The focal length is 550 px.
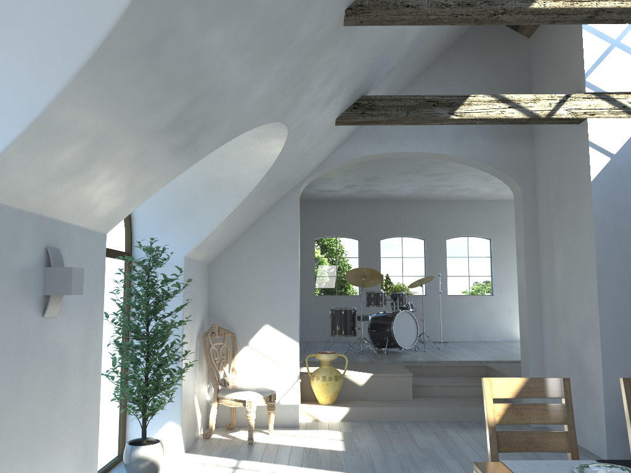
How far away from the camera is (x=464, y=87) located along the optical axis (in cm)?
646

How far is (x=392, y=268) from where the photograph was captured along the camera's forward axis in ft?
37.7

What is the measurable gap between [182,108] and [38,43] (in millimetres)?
867

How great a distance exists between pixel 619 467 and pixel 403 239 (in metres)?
9.44

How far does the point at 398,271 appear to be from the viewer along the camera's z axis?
11.5 metres

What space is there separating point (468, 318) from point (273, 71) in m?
9.19

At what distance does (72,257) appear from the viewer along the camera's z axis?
2782 mm

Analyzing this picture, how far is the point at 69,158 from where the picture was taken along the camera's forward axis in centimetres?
227

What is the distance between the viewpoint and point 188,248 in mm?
5100

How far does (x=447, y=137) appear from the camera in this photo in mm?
6398

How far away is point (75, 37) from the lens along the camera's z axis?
1.83 m

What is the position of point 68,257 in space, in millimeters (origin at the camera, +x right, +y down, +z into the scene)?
(-1238, 107, 2741)

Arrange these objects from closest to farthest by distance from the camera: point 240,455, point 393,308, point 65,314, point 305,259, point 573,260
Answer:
point 65,314, point 240,455, point 573,260, point 393,308, point 305,259

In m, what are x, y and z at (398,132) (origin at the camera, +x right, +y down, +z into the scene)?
(0.98, -1.22, 6.41)

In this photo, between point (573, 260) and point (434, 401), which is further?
point (434, 401)

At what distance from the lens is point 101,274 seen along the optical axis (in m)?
3.16

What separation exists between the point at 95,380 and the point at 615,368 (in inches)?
169

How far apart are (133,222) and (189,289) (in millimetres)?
826

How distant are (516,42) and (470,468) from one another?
15.8 feet

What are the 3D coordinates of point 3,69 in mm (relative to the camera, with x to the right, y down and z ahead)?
(-1067, -572, 1869)

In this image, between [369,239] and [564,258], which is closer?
[564,258]

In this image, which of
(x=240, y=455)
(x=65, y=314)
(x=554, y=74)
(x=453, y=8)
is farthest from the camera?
(x=554, y=74)

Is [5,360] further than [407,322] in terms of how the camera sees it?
No
